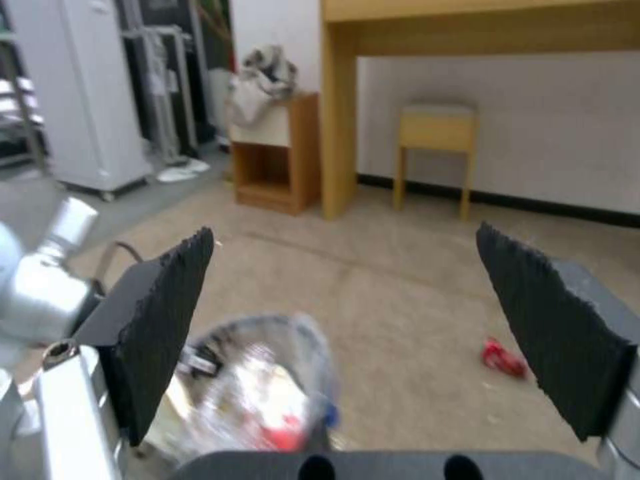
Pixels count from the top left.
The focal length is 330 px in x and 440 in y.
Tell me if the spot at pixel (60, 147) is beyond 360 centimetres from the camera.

No

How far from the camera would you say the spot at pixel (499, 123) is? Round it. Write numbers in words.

One hundred sixty-two centimetres

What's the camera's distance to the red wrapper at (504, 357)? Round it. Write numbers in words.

Eighty-seven centimetres

